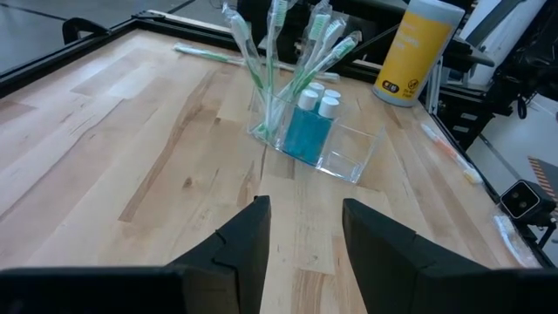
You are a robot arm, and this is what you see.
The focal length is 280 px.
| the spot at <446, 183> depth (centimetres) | 37 |
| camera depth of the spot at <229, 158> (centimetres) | 32 |
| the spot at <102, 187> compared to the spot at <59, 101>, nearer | spot at <102, 187> |
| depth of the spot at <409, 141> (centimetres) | 43 |
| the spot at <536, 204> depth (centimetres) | 36 |
